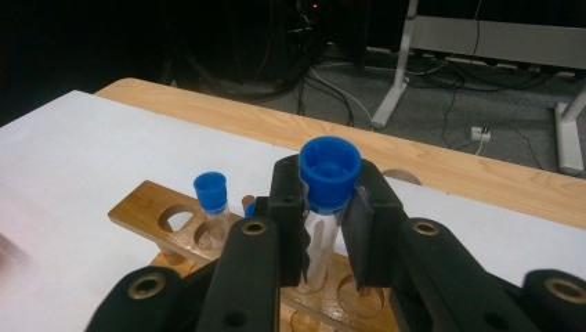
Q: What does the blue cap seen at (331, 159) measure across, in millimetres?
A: 13 millimetres
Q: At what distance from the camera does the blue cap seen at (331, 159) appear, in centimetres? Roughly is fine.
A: 8 centimetres
